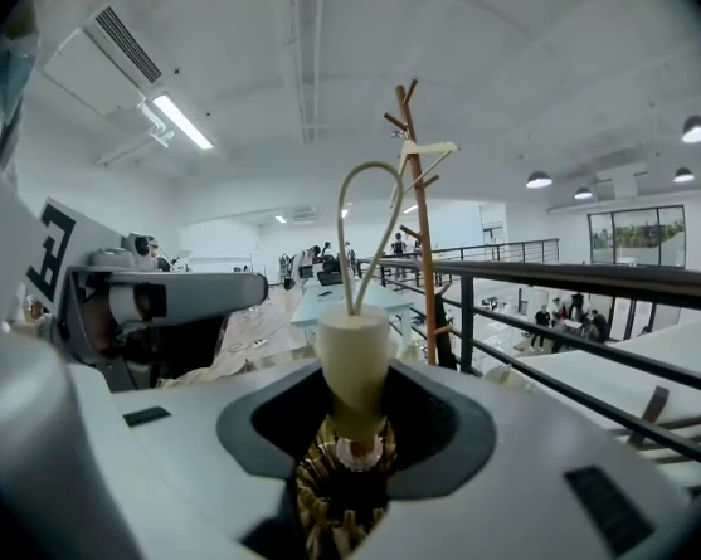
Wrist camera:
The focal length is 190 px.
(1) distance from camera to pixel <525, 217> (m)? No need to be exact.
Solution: 3.73 m
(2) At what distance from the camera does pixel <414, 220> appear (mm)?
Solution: 4817 mm
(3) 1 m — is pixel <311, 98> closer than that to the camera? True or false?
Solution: false
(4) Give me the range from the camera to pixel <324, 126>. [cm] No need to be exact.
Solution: 254 cm
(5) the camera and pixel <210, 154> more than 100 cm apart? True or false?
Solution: true
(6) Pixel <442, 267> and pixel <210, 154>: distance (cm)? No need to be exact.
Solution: 424 cm
